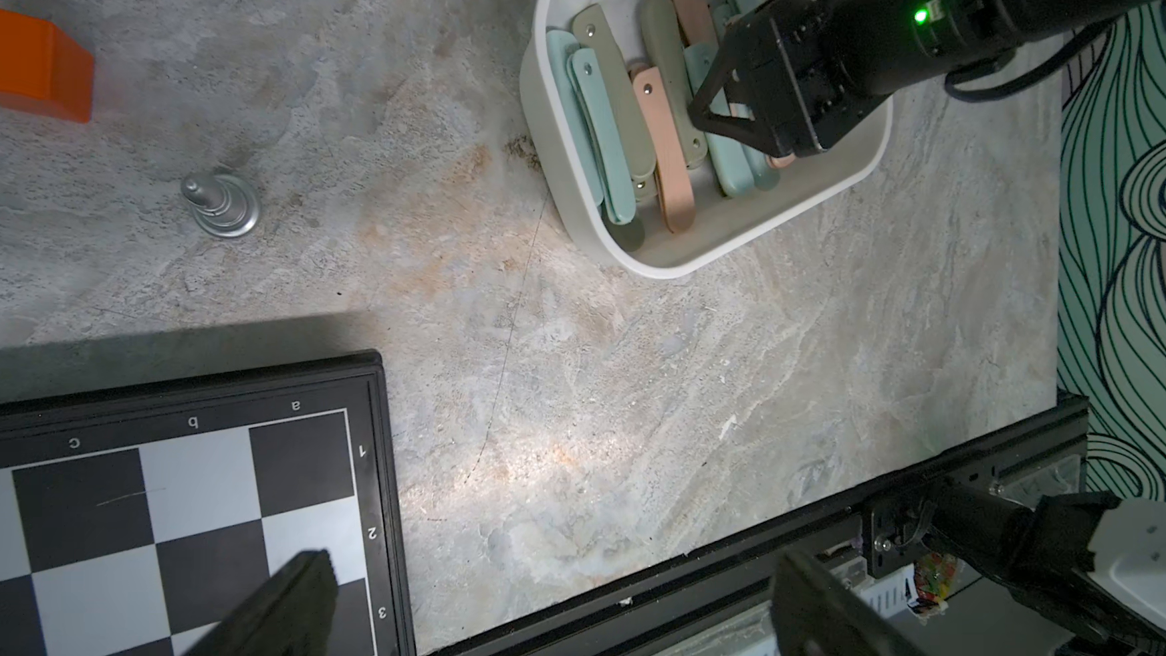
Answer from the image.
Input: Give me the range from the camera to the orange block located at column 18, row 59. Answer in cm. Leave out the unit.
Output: 17.2
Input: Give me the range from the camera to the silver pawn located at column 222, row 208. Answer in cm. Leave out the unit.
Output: 19.5
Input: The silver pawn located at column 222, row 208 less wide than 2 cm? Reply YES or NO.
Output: NO.
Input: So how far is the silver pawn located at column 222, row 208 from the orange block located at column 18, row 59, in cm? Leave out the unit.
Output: 8.2
